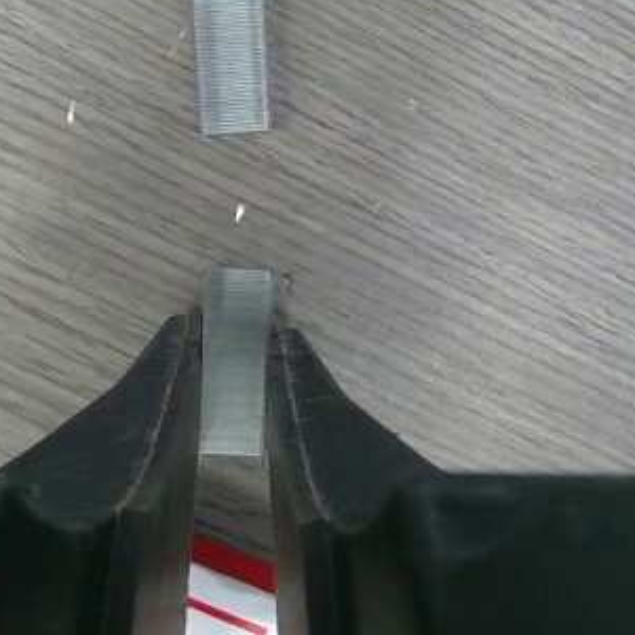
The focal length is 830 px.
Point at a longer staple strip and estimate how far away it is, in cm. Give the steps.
Position in the image: (228, 30)
Edges: (192, 32), (263, 28)
Span in pixels = sqrt((263 - 192)**2 + (32 - 28)**2) = 71 px
True span ~ 1.3 cm
Distance from the camera = focal length * true span / span in pixels = 830 * 1.3 / 71 = 15.2 cm
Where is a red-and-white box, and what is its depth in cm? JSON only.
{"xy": [235, 627], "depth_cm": 14.7}
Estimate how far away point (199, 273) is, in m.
0.151
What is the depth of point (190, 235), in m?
0.150
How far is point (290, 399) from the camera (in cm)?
10.6
